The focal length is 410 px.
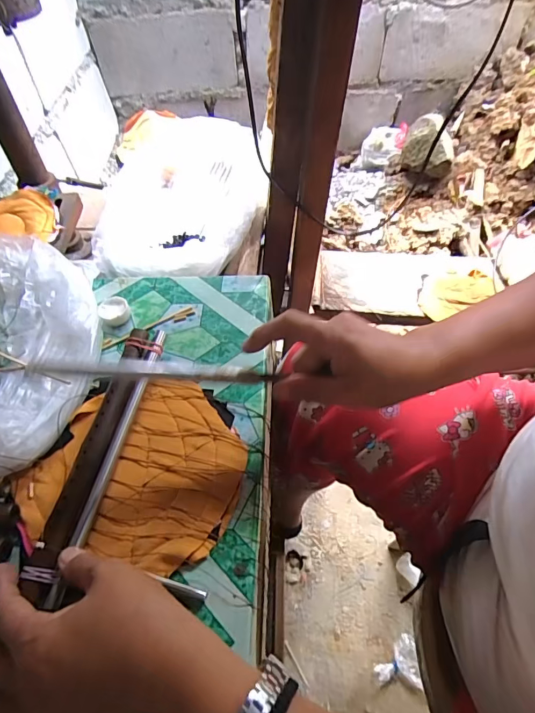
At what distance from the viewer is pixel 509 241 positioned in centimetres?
121.1

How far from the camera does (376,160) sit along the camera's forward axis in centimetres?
137.8

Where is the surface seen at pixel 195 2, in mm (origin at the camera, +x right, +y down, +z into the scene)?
(-208, -1028, 1223)

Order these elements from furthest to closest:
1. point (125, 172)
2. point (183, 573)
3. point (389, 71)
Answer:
point (389, 71), point (125, 172), point (183, 573)

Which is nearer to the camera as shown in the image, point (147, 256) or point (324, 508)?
point (147, 256)

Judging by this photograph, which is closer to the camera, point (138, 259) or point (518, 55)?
point (138, 259)

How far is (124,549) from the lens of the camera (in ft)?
0.98

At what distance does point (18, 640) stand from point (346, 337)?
263mm

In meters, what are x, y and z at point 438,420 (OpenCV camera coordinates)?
(0.167, 0.063, 0.405)

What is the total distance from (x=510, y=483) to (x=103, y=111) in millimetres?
1488

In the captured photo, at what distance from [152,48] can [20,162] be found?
89.2cm

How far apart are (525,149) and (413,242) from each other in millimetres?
376

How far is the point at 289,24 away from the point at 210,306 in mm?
342

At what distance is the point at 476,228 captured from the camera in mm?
1193

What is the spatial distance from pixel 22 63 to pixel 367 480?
1081 mm

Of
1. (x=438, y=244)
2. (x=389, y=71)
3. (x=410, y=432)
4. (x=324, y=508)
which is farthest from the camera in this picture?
(x=389, y=71)

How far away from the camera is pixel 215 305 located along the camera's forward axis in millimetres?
449

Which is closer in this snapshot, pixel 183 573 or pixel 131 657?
pixel 131 657

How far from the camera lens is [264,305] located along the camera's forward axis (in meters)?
0.44

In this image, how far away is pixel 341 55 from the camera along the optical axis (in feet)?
1.59

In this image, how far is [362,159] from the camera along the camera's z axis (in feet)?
4.62

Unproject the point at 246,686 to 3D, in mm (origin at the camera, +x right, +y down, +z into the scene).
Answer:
(-11, 170, 211)

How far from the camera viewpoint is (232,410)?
0.37 metres
